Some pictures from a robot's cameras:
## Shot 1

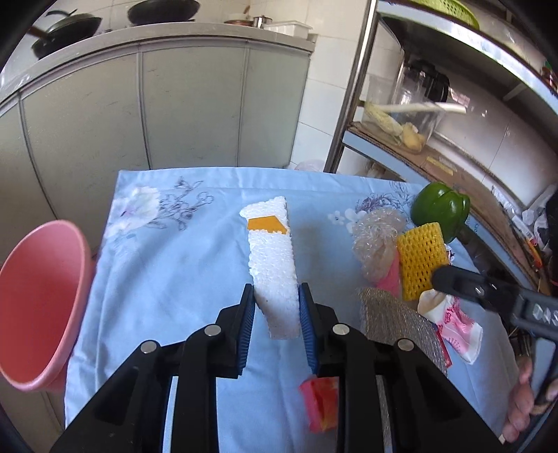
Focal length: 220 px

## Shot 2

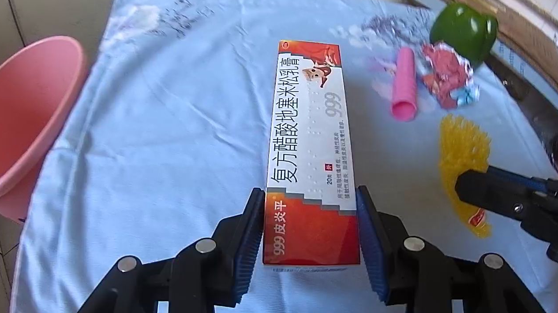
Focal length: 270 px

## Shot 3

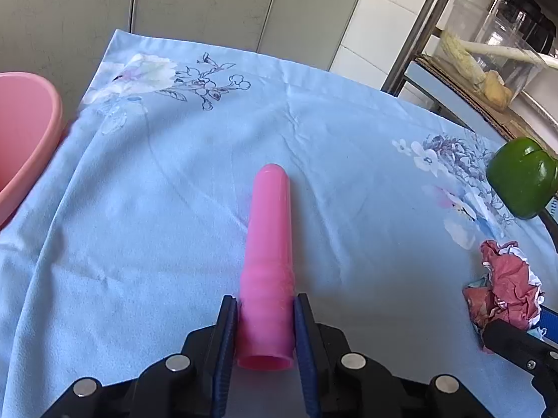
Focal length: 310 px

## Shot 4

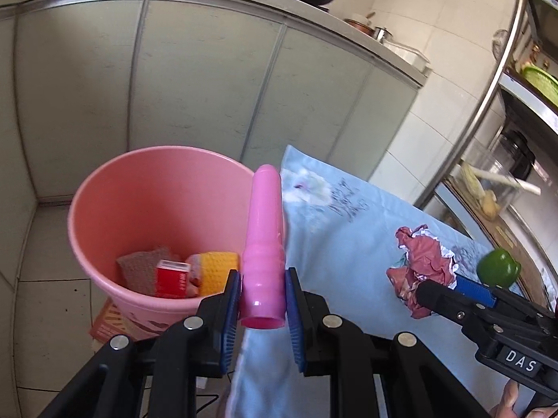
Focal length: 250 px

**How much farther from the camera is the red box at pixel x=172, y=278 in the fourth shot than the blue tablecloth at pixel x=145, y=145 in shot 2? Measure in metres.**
0.109 metres

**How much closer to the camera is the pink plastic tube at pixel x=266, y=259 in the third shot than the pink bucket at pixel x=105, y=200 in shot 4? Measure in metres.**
0.120 metres

